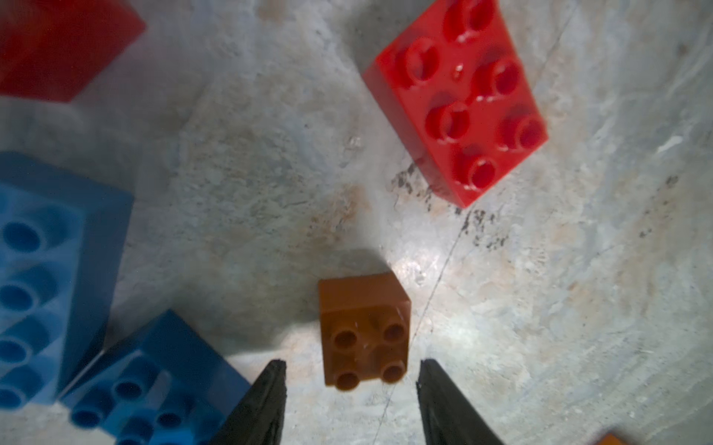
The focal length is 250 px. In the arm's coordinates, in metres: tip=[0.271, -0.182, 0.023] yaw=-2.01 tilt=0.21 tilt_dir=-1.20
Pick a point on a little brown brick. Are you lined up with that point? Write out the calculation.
Little brown brick: pixel (364, 330)
Where the gripper would land: (352, 368)
Gap right in the picture ≈ 0.004 m
Gap up in the picture ≈ 0.018 m
Picture right, in the arm's axes = (cos(yaw), sin(yaw)) = (cos(-2.01), sin(-2.01)) = (-0.425, -0.905)
Picture up, in the arm's axes = (-sin(yaw), cos(yaw)) = (0.905, -0.425)
Move = gap right × picture right + gap up × picture up = 0.004 × (-0.425, -0.905) + 0.018 × (0.905, -0.425) = (0.015, -0.011) m
Goal = tip + move = (0.271, -0.182) + (0.015, -0.011) = (0.286, -0.193) m
Length of the move = √(0.015² + (-0.011)²) = 0.019 m
Lined up (within 0.02 m)? 0.019 < 0.02, so yes
